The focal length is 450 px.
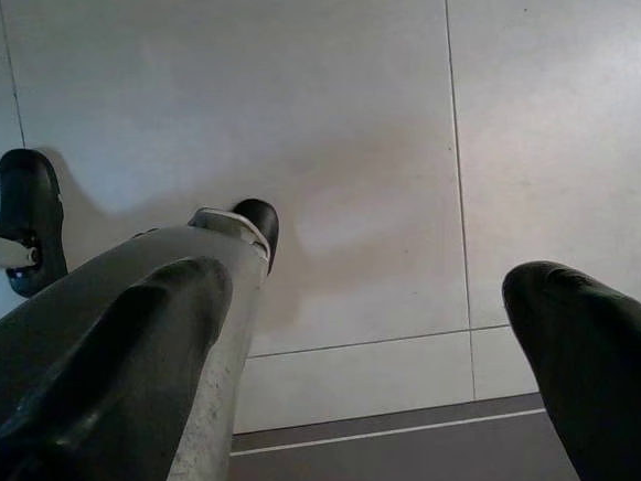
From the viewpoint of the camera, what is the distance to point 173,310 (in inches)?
3.13

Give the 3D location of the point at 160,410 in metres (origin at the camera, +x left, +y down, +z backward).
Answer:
(0.026, 0.028, -0.075)

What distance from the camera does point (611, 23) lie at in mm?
554

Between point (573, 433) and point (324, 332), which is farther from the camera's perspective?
point (324, 332)

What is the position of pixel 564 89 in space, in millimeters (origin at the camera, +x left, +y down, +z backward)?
(-313, -194, -563)

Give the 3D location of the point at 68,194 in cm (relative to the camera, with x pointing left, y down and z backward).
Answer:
(31.1, -5.7, -55.7)

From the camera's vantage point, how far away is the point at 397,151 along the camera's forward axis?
1.862 ft

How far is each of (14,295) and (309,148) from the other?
417mm

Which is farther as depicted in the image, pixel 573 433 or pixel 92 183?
pixel 92 183

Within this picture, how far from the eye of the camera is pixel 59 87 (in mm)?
540

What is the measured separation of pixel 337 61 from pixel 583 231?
39.3cm

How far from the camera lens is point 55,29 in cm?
53.0

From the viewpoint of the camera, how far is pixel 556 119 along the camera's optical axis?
56.9cm

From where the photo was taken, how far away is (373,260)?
1.926ft

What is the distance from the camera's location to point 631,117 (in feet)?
1.872

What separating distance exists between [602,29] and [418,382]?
1.691 ft

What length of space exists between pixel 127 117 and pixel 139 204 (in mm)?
107

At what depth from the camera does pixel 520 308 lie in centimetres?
9.7

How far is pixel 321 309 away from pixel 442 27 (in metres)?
0.390

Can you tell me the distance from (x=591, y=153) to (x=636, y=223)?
0.373 feet
